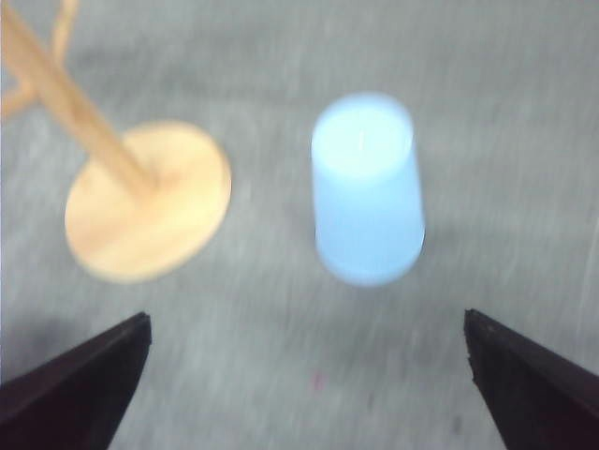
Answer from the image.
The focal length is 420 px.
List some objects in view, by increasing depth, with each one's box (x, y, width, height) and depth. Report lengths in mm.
1. blue cup: [312, 93, 113, 193], 257 mm
2. wooden mug rack: [2, 0, 229, 282], 364 mm

